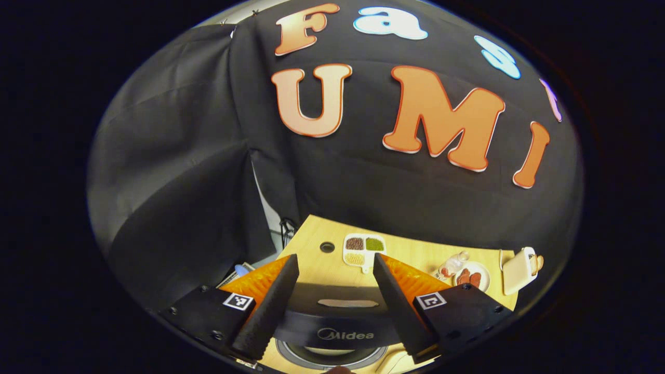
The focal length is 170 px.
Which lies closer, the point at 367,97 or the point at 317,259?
the point at 367,97

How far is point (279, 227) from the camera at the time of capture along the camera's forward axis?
1134 millimetres

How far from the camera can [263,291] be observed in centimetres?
7.7

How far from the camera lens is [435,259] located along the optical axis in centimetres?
49.6

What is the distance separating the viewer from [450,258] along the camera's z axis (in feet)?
1.144

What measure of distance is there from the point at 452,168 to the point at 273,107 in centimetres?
71.4

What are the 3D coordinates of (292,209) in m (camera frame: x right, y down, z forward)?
(-0.249, 0.140, 1.008)

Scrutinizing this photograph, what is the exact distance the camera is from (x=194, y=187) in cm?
51.4

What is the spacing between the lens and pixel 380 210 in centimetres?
62.0

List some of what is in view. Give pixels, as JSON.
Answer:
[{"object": "rice cooker", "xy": [332, 324]}]

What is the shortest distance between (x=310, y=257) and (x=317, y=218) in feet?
0.745

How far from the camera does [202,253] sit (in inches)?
23.13

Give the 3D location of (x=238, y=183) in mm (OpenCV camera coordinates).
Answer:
(-478, -36, 749)

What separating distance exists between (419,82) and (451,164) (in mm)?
284

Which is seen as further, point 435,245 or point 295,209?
point 295,209

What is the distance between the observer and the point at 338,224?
687 mm

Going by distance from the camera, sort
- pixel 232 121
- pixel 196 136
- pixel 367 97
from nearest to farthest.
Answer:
pixel 367 97 → pixel 196 136 → pixel 232 121

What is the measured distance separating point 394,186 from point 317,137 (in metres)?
0.329
